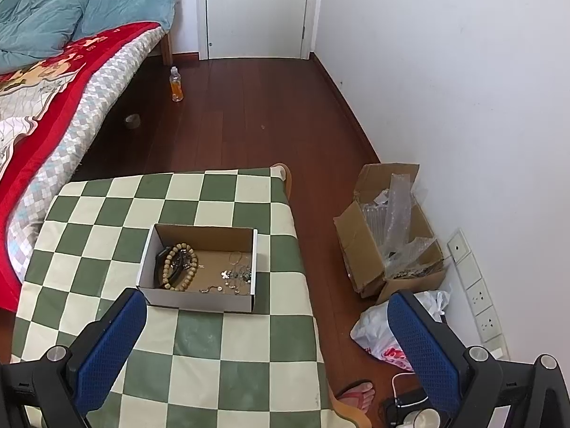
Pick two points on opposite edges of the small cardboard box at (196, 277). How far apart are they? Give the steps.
Real size ≈ 13.9 cm
Opposite edges: (195, 310), (199, 226)
Size in pixels = √((199 - 195)² + (310 - 226)²) = 84 px
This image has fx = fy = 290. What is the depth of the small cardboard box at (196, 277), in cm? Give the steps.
Distance from the camera = focal length · real size / size in pixels = 290 · 13.9 / 84 = 48.0 cm
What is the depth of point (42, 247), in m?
0.49
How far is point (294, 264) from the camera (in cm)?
51.6
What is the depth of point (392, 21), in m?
0.99
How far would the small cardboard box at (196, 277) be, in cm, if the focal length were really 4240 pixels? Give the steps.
Distance from the camera = focal length · real size / size in pixels = 4240 · 13.9 / 84 = 701.6 cm
